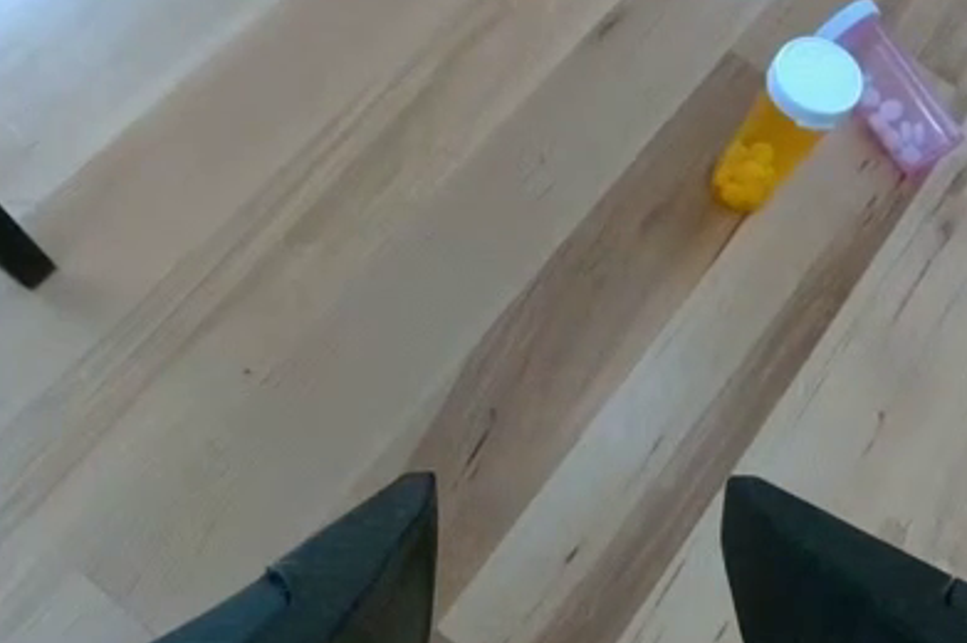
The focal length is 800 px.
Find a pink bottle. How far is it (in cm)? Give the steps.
Pixel: (916, 129)
Edge pixels: (836, 15), (936, 159)
Size in the image = sqrt((936 - 836)**2 + (159 - 15)**2) = 175 px
True size ~ 6.4 cm
Distance = focal length * true size / size in the image = 800 * 6.4 / 175 = 29.3 cm
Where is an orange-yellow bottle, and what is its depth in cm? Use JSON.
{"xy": [809, 95], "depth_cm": 22.8}
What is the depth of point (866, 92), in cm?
30.0
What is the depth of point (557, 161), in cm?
28.3
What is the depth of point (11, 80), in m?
0.265
